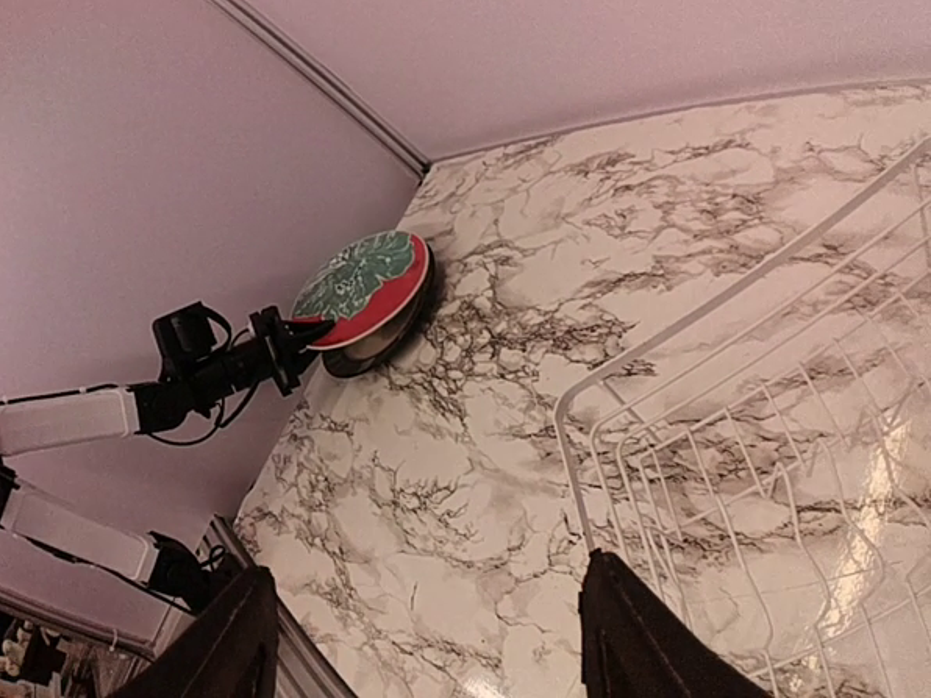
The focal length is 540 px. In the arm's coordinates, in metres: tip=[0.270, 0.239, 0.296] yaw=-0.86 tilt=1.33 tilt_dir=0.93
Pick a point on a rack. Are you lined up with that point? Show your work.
Rack: pixel (749, 448)
Spot straight below the gripper: (739, 652)
Gap right in the image ≈ 0.046 m
Gap up in the image ≈ 0.130 m
Image right, in the arm's axes = (cos(yaw), sin(yaw)) = (cos(-0.86), sin(-0.86)) = (0.652, -0.758)
Image up, in the arm's axes = (-sin(yaw), cos(yaw)) = (0.758, 0.652)
Move = gap right × image right + gap up × image up = 0.046 × (0.652, -0.758) + 0.130 × (0.758, 0.652) = (0.129, 0.050) m
New position = tip + move = (0.270, 0.239) + (0.129, 0.050) = (0.399, 0.289) m
Distance to move = √(0.129² + 0.050²) = 0.138 m
Lined up (within 0.02 m)? 0.138 ≥ 0.02, so no
